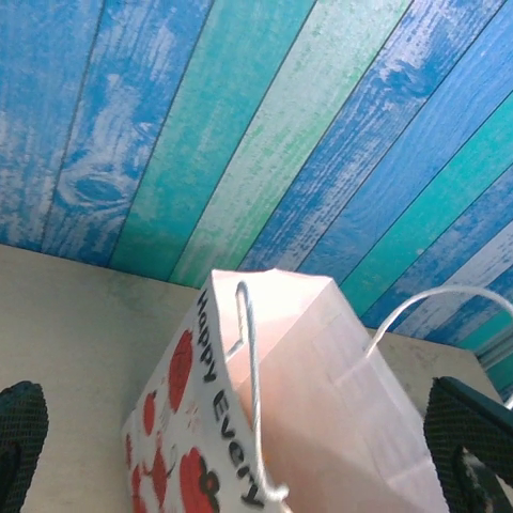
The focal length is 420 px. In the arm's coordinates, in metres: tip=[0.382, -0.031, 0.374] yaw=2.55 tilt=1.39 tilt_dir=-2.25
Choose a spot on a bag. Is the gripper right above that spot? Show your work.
Bag: at (341, 428)
Going straight down, the gripper lands: below the picture
Gap right in the picture ≈ 0.169 m
Gap up in the picture ≈ 0.113 m
Picture right, in the arm's axes = (cos(yaw), sin(yaw)) = (cos(2.55), sin(2.55)) = (-0.830, 0.558)
Picture up, in the arm's axes = (-sin(yaw), cos(yaw)) = (-0.558, -0.830)
Move = gap right × picture right + gap up × picture up = 0.169 × (-0.830, 0.558) + 0.113 × (-0.558, -0.830) = (-0.203, 0.001) m
New position = tip + move = (0.382, -0.031) + (-0.203, 0.001) = (0.179, -0.030) m
Distance to move = √((-0.203)² + 0.001²) = 0.203 m
Lined up (within 0.02 m)? 0.203 ≥ 0.02, so no
